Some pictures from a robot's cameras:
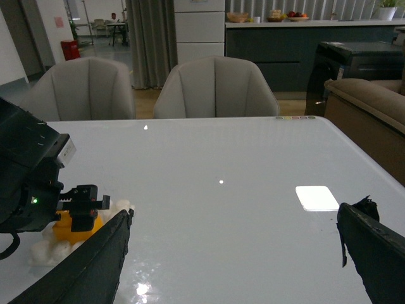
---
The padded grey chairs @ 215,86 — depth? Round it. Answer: Around 98 cm
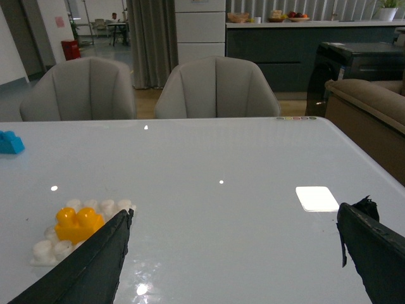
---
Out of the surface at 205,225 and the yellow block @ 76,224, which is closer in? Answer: The yellow block @ 76,224
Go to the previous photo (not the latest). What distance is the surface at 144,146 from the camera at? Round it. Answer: Around 70 cm
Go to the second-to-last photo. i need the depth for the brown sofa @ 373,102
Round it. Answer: Around 117 cm
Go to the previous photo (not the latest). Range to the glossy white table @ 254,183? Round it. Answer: Around 55 cm
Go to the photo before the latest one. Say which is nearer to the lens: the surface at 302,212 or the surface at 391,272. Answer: The surface at 391,272
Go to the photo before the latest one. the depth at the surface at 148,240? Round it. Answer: Around 41 cm
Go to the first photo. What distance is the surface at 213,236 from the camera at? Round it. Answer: Around 42 cm
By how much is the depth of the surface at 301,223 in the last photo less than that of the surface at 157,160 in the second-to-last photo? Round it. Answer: 19 cm
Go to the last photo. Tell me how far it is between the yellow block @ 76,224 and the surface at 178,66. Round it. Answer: Around 75 cm
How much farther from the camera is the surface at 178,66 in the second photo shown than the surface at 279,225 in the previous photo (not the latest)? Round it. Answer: 53 cm
